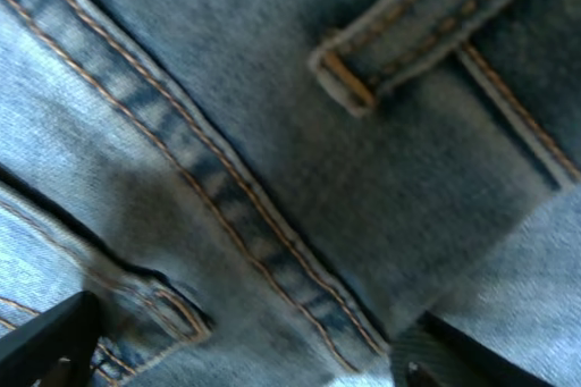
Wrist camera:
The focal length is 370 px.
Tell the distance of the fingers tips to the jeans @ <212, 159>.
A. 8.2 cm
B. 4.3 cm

B

